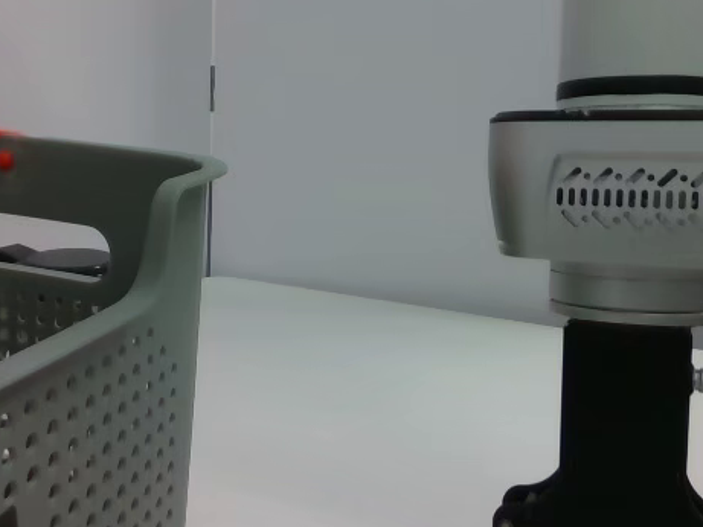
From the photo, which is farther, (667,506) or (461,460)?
(461,460)

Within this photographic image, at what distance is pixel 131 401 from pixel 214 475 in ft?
0.682

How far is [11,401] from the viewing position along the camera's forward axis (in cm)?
24.9

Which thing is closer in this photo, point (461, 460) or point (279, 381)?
point (461, 460)

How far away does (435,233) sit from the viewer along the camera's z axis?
0.864 meters

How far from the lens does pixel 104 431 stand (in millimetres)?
302

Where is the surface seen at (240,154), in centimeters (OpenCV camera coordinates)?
(-10.7, -10.5, 89.0)

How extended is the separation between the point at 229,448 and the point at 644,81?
14.08 inches

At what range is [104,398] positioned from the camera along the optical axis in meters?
0.299

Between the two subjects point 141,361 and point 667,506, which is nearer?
point 667,506

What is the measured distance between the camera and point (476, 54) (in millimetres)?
817

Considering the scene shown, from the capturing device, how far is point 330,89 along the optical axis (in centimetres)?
85.4

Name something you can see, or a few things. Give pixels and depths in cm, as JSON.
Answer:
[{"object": "white table", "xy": [349, 425], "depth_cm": 58.8}]

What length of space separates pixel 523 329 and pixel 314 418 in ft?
0.875

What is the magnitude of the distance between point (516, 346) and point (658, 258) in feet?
1.638

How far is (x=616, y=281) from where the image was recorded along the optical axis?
27.4 cm

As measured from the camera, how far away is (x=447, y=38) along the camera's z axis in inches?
32.25

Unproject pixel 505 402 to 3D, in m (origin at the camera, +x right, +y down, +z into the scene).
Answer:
(0.105, 0.095, 0.643)
